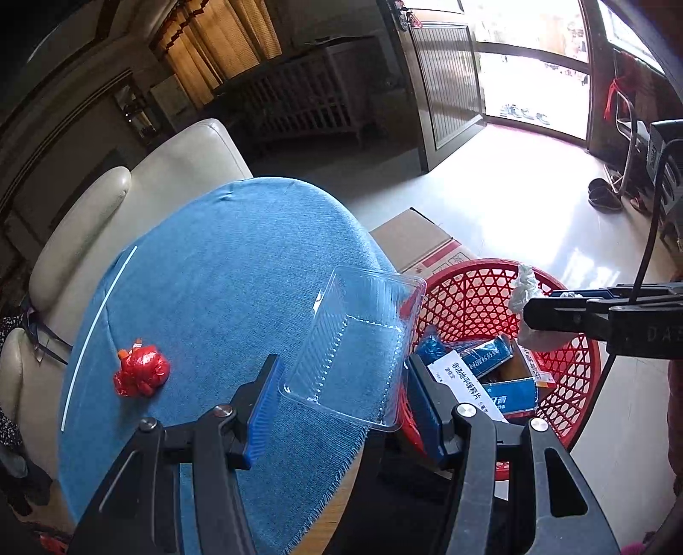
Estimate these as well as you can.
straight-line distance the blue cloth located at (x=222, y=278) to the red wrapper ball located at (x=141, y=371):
167 millimetres.
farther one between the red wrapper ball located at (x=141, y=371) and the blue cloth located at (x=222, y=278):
The blue cloth.
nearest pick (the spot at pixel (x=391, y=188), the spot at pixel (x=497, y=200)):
The spot at pixel (x=497, y=200).
